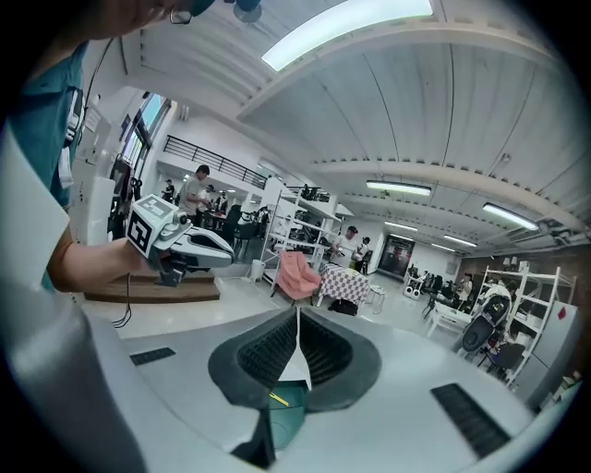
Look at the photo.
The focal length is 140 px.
Determine the distance from the spot at (341, 149) to the spot at (367, 200). Use a full sentence. Answer: Taking depth into account, the spot at (341, 149) and the spot at (367, 200) are 3.36 metres apart.
Estimate the extra distance from the camera to the spot at (367, 200) compared with the spot at (341, 149). Use a full sentence. Answer: Taking the spot at (341, 149) as the reference, the spot at (367, 200) is farther away by 2.64 metres.
Which is closer: the spot at (251, 293), the spot at (349, 169)? Use a full sentence. Answer: Between the spot at (251, 293) and the spot at (349, 169), the one that comes first in depth is the spot at (251, 293).
